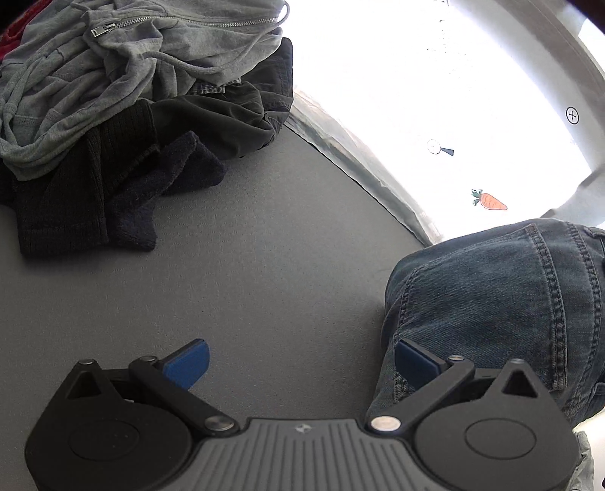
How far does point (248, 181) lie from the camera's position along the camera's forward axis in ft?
1.086

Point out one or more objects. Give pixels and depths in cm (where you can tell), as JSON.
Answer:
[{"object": "dark garment", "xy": [227, 117], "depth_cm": 23.6}, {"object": "black knit", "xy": [76, 189], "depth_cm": 15.6}, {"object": "grey table", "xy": [265, 283], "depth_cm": 26.4}, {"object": "grey zip hoodie", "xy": [114, 56]}]

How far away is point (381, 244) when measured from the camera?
1.357 feet

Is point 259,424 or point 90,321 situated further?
point 90,321

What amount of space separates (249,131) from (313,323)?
0.208 m

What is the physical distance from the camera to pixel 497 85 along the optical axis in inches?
11.34

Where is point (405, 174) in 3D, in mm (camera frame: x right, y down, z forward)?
(195, -189, 482)

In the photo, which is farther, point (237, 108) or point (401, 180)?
point (401, 180)

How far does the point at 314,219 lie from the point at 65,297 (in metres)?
0.292

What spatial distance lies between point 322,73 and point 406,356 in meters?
0.519

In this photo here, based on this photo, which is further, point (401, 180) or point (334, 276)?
point (401, 180)

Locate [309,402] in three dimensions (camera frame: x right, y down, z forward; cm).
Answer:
(0.6, 10.7, 22.2)

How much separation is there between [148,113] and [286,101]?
0.302 metres

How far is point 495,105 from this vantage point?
0.310 m

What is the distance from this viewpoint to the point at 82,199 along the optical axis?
159 millimetres

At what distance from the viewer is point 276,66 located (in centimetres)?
40.9

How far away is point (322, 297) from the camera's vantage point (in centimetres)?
29.3

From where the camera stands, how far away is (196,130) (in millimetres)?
220
